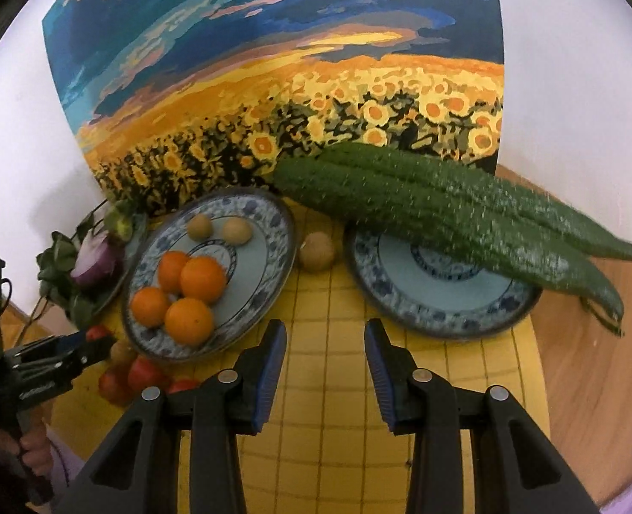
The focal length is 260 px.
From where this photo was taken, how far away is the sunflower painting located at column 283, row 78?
Close to 17.4 centimeters.
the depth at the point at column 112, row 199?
Around 29.3 centimeters.
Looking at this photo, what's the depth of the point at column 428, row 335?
It's about 12.8 centimeters away.
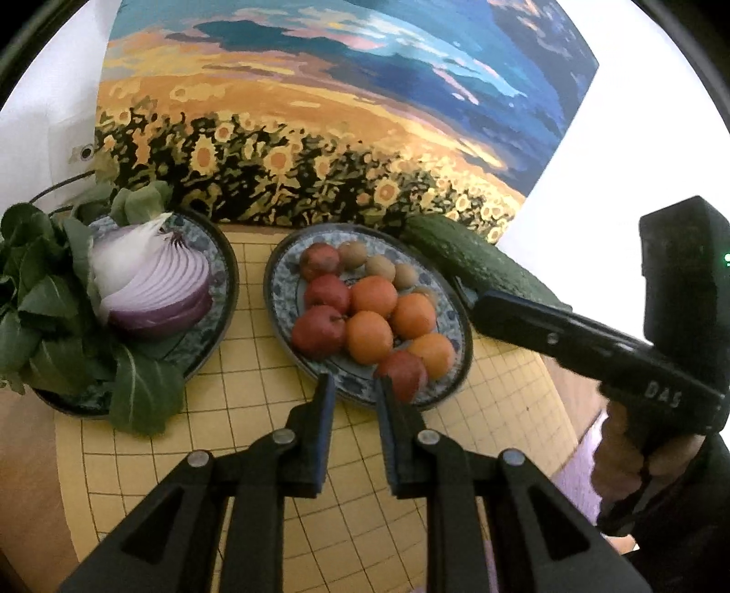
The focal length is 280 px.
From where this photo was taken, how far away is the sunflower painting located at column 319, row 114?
Close to 17.8 centimeters.
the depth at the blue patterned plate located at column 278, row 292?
Around 18.4 centimeters.
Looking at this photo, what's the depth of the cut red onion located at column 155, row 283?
It's about 10.7 centimeters away.
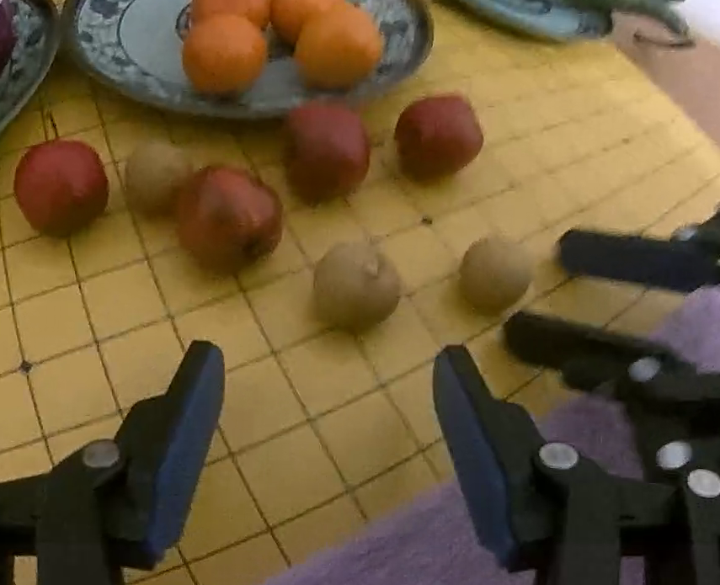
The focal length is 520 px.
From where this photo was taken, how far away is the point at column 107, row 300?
Close to 14.3 centimeters.
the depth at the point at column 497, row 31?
Around 26.9 centimeters.
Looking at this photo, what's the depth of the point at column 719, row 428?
It's about 10.2 centimeters away.
